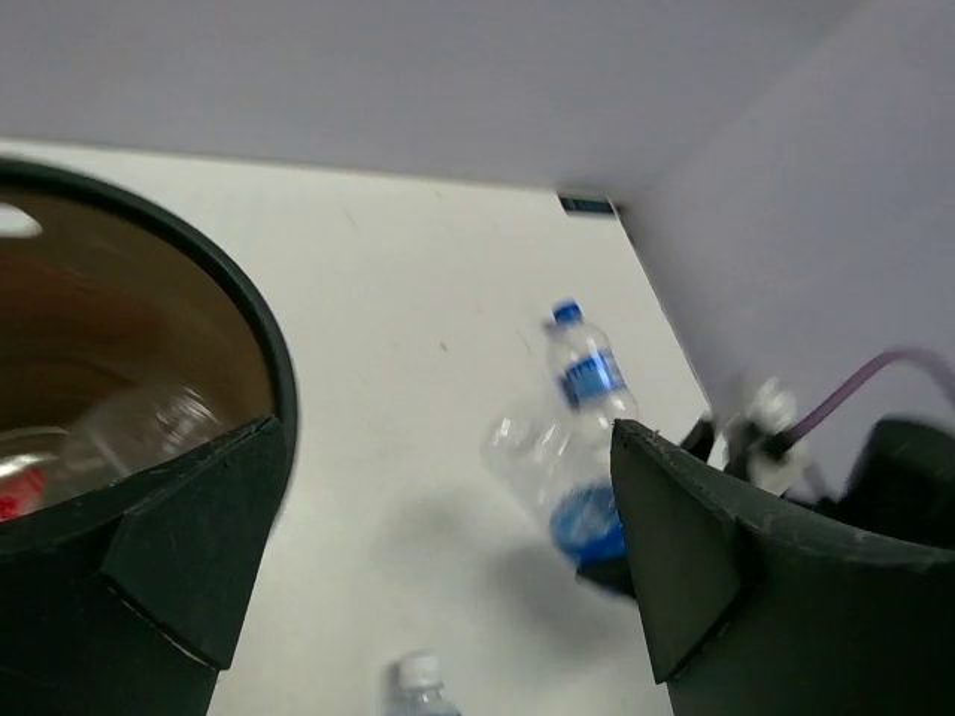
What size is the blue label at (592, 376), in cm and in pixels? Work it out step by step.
Actual size ≈ 6.8 cm
Endpoints: (562, 389), (617, 367)
Apparent size = √((617 - 562)² + (389 - 367)²) = 59 px
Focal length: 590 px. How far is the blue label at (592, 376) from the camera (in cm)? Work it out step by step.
Distance = focal length · actual size / apparent size = 590 · 6.8 / 59 = 68.0 cm
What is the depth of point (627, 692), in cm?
54.1
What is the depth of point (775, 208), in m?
0.76
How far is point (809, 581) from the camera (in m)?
0.06
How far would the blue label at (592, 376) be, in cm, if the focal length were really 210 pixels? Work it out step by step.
Distance = focal length · actual size / apparent size = 210 · 6.8 / 59 = 24.2 cm
